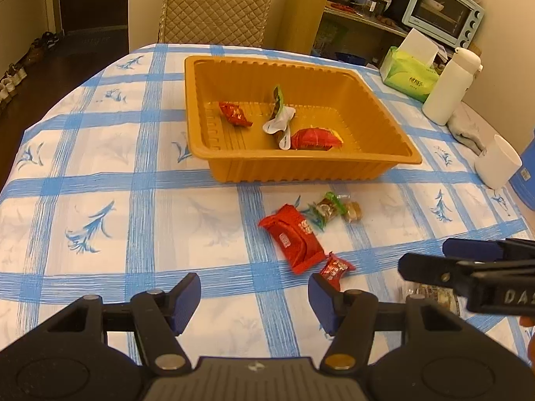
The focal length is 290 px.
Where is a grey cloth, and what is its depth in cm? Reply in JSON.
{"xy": [460, 124], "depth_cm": 51.5}
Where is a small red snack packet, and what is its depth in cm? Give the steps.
Position in the image: (290, 229)
Edges: (275, 213), (314, 264)
Size in the image = √((314 − 275)² + (264 − 213)²) = 64 px
True size ≈ 6.2 cm
Distance from the camera = focal length × true size / size in the image = 290 × 6.2 / 64 = 28.1 cm
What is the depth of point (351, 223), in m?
0.32
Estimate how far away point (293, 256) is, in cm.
26.4
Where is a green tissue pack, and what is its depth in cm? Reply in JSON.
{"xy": [402, 73], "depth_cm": 55.4}
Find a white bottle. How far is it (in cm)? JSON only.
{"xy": [456, 78], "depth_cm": 44.9}
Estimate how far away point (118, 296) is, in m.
0.22
